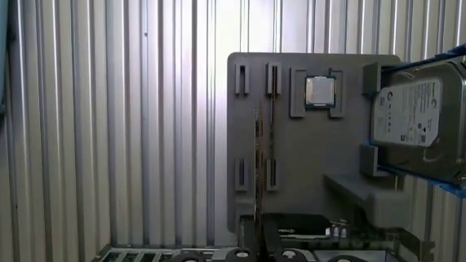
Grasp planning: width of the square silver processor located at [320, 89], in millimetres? 34 millimetres
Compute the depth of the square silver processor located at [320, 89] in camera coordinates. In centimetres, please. 36.8 centimetres
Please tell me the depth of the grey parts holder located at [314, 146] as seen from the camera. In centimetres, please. 38.5 centimetres
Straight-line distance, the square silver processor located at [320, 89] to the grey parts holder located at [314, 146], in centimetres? 6.7 centimetres
